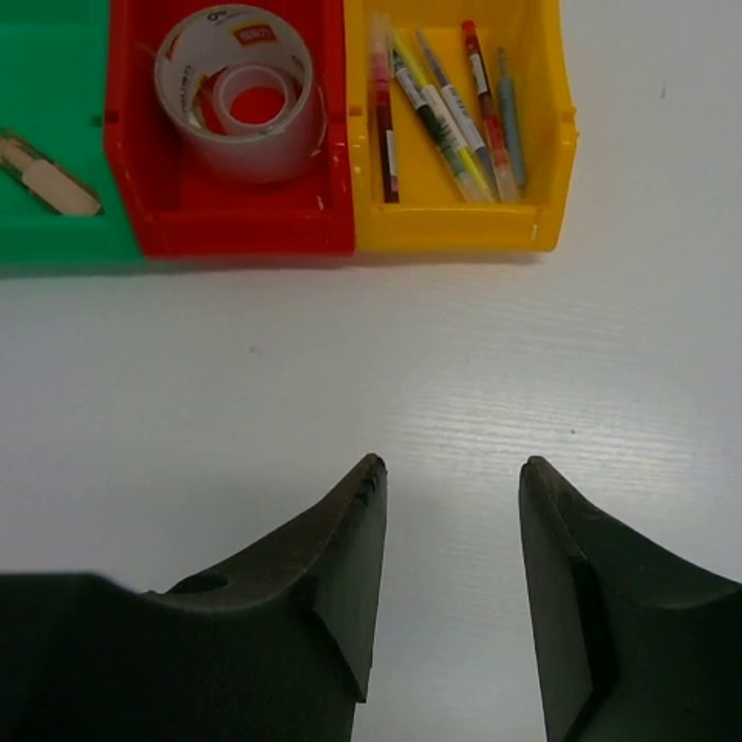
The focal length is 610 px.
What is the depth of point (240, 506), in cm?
34.6
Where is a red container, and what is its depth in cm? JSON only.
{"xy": [186, 215], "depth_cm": 32.3}
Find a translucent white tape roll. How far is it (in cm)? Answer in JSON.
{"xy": [241, 39], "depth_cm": 34.6}
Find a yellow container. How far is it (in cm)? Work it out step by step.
Location: (430, 220)
Edges: (348, 127), (574, 124)
Apparent size = sqrt((574 - 348)^2 + (127 - 124)^2) = 226 px
Real size ≈ 11.7 cm
Depth = focal length * real size / apparent size = 610 * 11.7 / 226 = 31.6 cm
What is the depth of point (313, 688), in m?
0.072
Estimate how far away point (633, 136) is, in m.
0.405
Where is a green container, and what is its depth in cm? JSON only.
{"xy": [31, 54], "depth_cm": 38.0}
